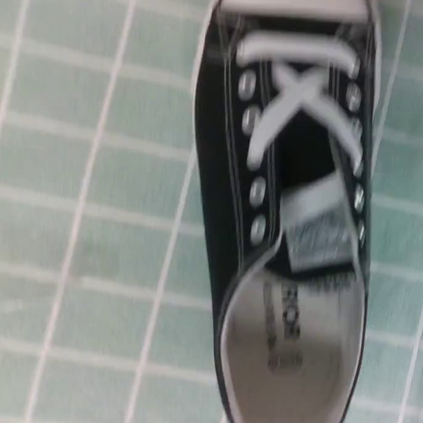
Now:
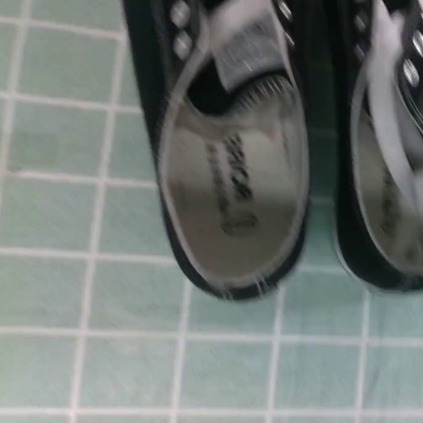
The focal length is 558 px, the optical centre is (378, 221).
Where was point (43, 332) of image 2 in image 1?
out of view
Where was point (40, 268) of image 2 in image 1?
[91, 374]
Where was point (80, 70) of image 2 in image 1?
[148, 187]
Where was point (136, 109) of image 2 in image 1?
[199, 234]
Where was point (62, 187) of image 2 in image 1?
[120, 298]
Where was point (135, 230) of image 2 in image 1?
[184, 345]
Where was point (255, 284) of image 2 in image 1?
out of view
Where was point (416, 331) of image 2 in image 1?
out of view
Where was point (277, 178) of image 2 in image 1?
[324, 317]
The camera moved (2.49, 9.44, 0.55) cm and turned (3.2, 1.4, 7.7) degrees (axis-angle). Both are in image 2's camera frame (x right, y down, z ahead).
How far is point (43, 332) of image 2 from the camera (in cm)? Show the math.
In image 1: out of view, so can't triangulate
Depth ~ 28.3 cm
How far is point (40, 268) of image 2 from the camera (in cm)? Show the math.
In image 1: (91, 374)
Lens distortion: small
With the camera's turn undone = (91, 374) rotated by (-3.2, -1.4, -7.7) degrees = (94, 450)
Shift in y = 450 - 268 = 182 px
Pixels from centre = 450 - 221 = 229 px
Depth = (focal length * move down - pixels from centre * move ahead) / shift = (558 * 9.44 - 229 * 0.55) / 182 = (5267.52 - 125.95) / 182 = 5141.57 / 182 = 28.3 cm
